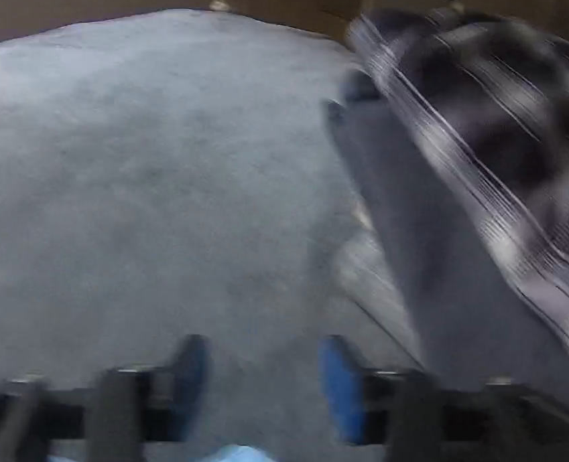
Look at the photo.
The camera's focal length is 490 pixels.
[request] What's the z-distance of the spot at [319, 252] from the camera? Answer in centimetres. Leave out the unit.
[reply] 34.0
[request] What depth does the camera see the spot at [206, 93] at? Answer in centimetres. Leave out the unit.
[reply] 55.1
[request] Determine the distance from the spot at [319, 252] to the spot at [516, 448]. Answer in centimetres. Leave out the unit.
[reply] 27.2
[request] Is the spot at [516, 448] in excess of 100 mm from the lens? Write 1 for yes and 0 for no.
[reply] 0
